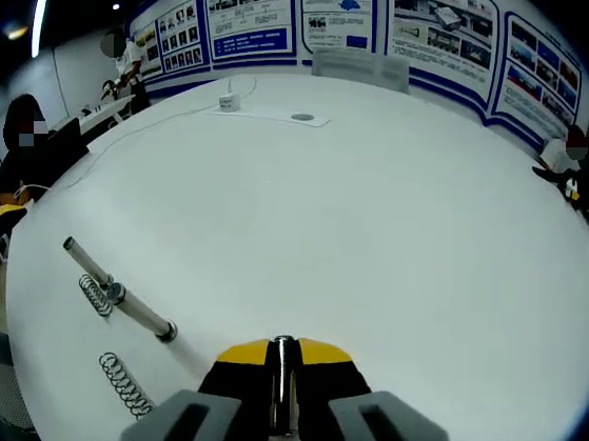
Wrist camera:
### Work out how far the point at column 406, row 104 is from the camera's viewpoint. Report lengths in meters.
About 0.531 meters.

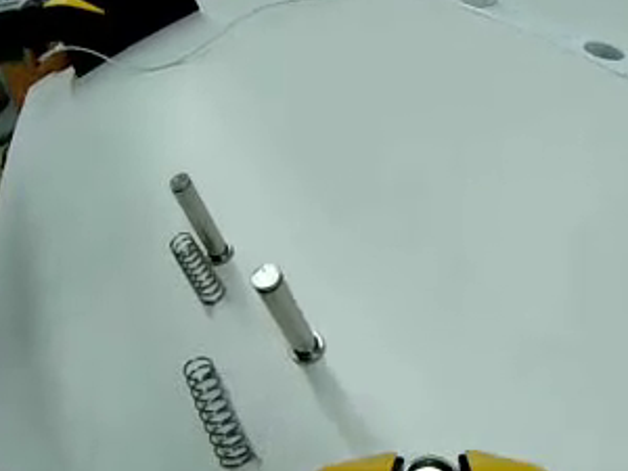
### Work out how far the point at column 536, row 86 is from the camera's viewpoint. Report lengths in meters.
About 0.302 meters.

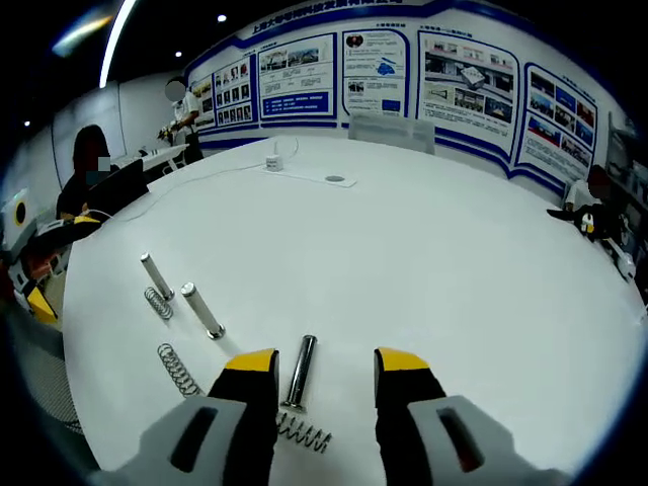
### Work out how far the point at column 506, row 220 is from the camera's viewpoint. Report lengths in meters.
About 0.329 meters.

